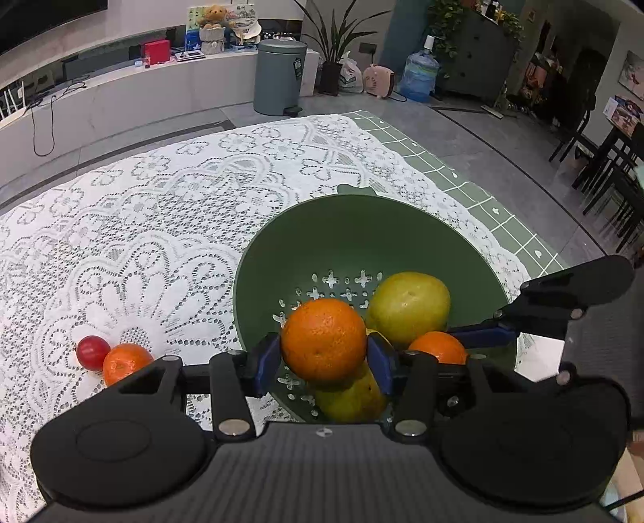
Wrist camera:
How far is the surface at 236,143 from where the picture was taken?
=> 428 mm
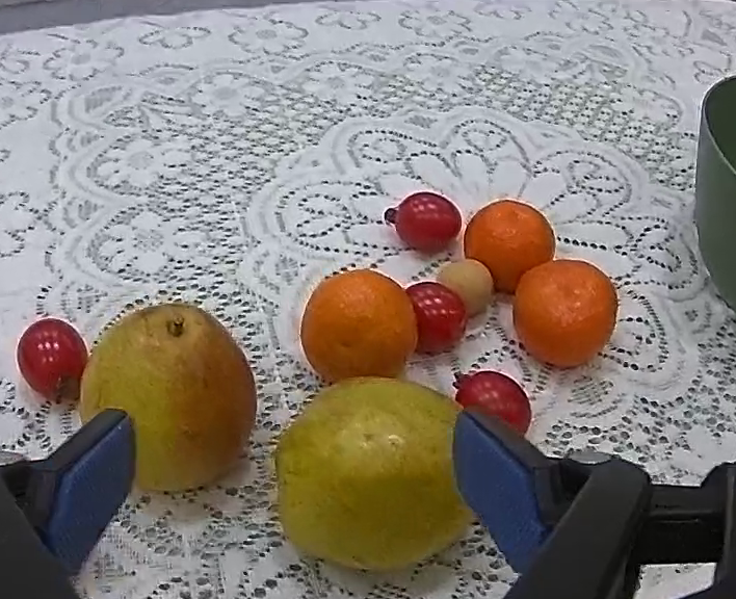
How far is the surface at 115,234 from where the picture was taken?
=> 387 mm
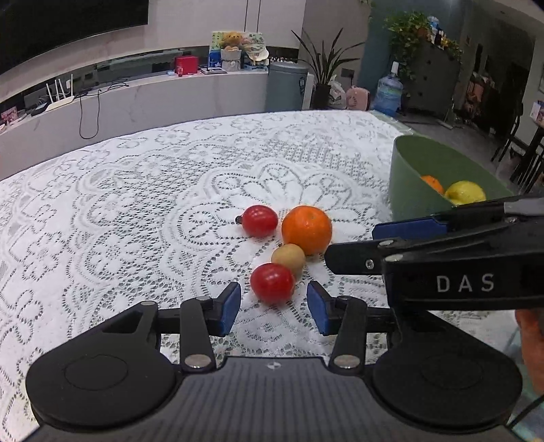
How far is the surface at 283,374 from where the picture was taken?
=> 56 mm
